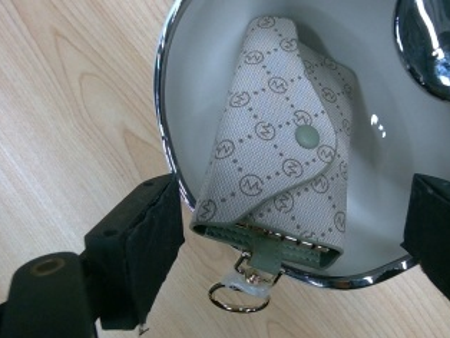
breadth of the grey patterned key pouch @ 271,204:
5.9cm
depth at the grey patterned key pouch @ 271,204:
11.8cm
